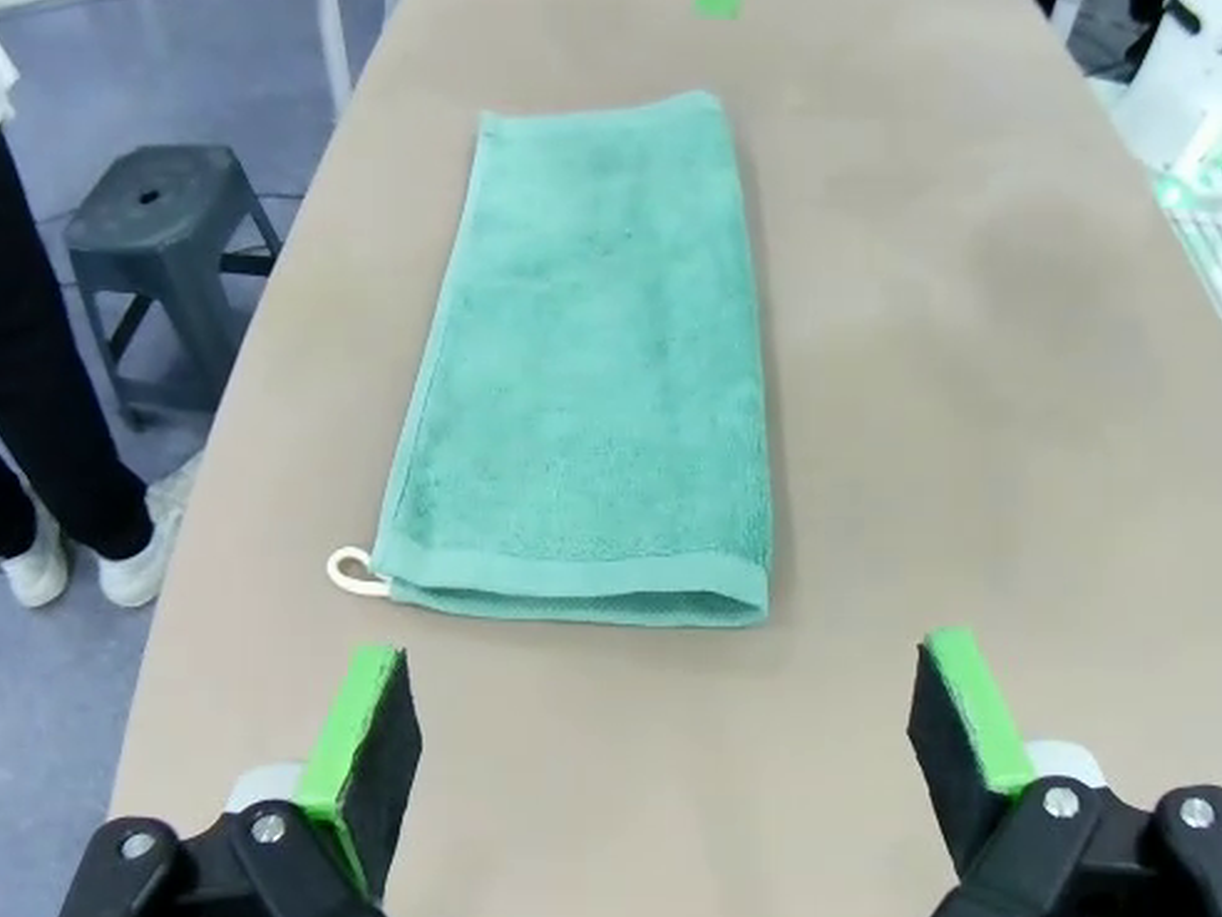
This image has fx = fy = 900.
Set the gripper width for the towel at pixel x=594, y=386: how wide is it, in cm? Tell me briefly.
The real-world width of the towel at pixel x=594, y=386 is close to 17.2 centimeters.
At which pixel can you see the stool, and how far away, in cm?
x=172, y=224, 120.2 centimeters
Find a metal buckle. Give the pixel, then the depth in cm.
I don't see the metal buckle anywhere in the frame.
